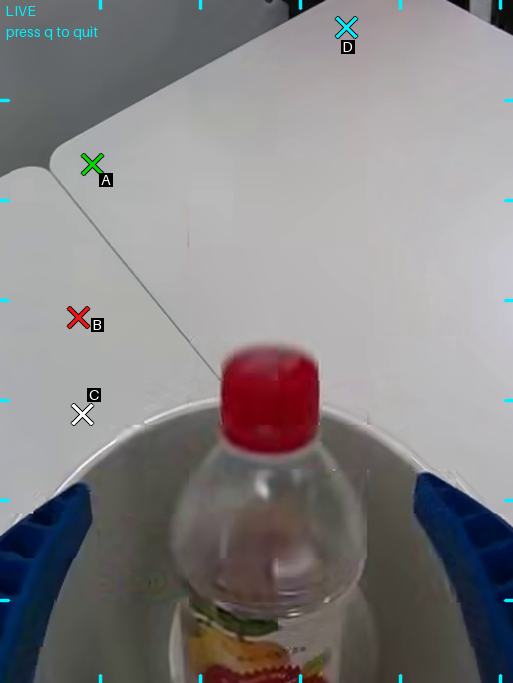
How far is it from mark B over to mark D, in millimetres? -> about 574 millimeters
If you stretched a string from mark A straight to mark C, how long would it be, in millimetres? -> about 332 millimeters
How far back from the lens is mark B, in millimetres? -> about 560 millimeters
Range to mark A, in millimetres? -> about 668 millimeters
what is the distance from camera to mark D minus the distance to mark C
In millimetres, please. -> about 274 millimeters
